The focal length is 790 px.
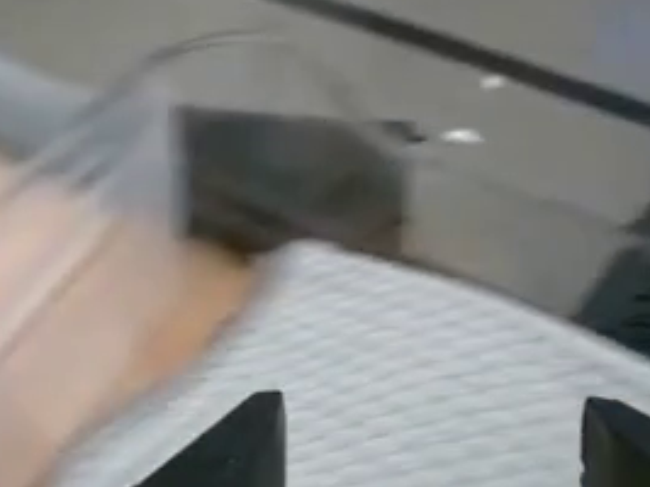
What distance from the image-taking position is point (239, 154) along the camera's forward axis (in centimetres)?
27.7

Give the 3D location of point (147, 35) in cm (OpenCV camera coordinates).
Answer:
(-37.6, -44.1, 173.8)

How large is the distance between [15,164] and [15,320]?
0.076 m

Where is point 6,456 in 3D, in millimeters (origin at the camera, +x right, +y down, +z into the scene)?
(-102, 69, 255)

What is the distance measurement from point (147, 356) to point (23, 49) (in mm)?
1611

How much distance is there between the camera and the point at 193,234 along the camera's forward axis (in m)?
0.299

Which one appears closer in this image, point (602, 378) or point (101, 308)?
point (602, 378)

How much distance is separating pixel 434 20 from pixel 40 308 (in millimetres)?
1574

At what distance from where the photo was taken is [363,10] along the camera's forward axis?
5.815 feet

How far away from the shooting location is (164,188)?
0.252 m

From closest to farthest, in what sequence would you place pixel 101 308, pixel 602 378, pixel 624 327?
pixel 602 378 < pixel 624 327 < pixel 101 308

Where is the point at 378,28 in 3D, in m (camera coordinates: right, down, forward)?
(0.119, -0.462, 1.735)

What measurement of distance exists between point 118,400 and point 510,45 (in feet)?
5.146

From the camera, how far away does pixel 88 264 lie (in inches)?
11.87

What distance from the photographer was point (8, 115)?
0.311m

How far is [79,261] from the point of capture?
30.2cm

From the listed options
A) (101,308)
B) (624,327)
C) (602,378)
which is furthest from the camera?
(101,308)

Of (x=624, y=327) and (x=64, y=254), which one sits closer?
(x=624, y=327)

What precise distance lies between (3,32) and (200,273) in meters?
1.657

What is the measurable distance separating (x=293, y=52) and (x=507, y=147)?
501mm

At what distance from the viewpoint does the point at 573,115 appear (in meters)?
1.546

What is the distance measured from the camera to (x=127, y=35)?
5.707 ft
